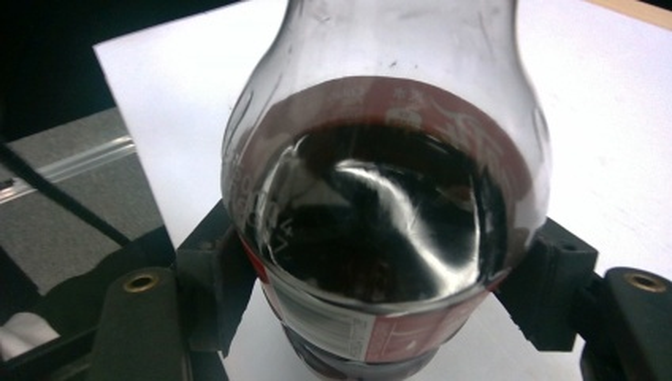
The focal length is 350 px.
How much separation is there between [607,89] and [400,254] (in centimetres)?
32.6

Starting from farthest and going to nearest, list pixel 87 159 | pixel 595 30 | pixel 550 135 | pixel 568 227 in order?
1. pixel 87 159
2. pixel 595 30
3. pixel 550 135
4. pixel 568 227

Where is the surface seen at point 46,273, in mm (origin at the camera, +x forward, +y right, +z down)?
(894, -755, 219)

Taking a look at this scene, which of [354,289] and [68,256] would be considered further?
[68,256]

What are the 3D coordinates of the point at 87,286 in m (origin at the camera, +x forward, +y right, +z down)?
(0.310, -0.224, 0.087)

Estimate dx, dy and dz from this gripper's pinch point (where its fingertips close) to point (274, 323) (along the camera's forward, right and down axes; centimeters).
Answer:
(6.9, -4.1, 6.4)

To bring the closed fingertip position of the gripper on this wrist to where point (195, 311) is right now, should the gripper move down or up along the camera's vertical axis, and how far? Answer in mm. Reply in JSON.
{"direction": "down", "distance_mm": 19}

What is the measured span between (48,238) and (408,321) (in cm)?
122.0

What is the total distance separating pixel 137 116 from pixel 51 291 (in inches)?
6.78

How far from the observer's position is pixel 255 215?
0.229ft

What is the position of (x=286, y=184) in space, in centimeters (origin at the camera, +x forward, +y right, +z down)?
(6.8, -1.0, -0.1)

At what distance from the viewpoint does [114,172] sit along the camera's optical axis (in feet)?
3.618

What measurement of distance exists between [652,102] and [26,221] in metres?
1.374

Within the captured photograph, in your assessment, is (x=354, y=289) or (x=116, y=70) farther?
(x=116, y=70)

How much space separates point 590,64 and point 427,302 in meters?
0.356

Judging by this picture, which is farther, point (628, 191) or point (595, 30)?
point (595, 30)

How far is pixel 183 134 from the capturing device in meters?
0.286

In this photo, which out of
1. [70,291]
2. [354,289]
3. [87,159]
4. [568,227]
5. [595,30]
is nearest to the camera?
[354,289]

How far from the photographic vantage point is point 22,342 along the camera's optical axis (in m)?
0.228

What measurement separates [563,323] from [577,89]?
28.8cm

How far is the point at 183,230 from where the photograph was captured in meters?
0.226

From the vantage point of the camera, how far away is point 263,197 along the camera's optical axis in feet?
0.228

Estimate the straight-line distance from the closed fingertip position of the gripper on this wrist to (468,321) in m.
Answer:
0.107

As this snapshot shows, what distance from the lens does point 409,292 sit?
0.062 meters

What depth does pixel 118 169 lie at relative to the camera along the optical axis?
1.112m

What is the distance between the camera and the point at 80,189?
1067 mm

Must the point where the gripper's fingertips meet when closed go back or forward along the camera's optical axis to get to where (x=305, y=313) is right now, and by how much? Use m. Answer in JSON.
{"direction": "back", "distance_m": 0.043}
